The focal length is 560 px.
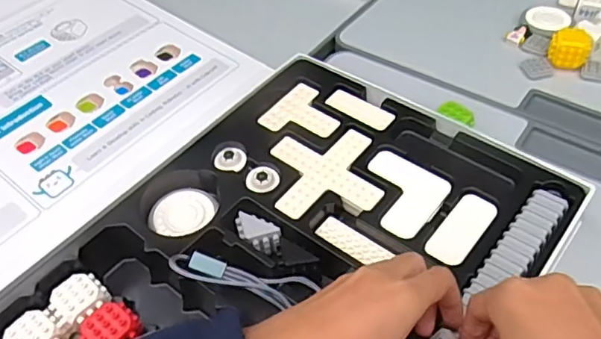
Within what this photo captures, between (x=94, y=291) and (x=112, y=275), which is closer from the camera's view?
(x=94, y=291)

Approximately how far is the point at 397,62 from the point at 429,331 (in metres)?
0.361

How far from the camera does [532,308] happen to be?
26.4cm

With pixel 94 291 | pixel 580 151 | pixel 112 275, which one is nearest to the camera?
pixel 94 291

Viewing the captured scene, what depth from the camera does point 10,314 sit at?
0.394 m

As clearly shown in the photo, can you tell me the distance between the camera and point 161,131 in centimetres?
55.6

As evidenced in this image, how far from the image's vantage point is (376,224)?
0.424 meters

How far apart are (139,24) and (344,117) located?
31.2 cm

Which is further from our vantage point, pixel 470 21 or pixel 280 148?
pixel 470 21

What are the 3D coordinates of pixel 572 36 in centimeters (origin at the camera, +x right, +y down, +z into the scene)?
(28.2, -13.8, 57.6)

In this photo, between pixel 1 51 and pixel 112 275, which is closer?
pixel 112 275

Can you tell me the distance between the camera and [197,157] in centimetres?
47.4

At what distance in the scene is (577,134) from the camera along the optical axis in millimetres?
534

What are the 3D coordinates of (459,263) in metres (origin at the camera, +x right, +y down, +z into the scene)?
(0.113, 0.067, 0.395)

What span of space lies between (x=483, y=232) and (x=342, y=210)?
10.9 cm

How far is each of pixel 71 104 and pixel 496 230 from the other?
0.432 meters

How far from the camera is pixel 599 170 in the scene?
1.640ft

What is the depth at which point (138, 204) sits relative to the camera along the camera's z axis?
1.478 ft

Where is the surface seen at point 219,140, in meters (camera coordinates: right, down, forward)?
(-0.071, -0.026, 0.486)

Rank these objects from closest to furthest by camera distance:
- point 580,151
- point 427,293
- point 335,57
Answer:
point 427,293 → point 580,151 → point 335,57

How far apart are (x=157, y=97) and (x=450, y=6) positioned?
0.374 metres

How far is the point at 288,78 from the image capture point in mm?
534

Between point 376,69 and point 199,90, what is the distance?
0.631 ft
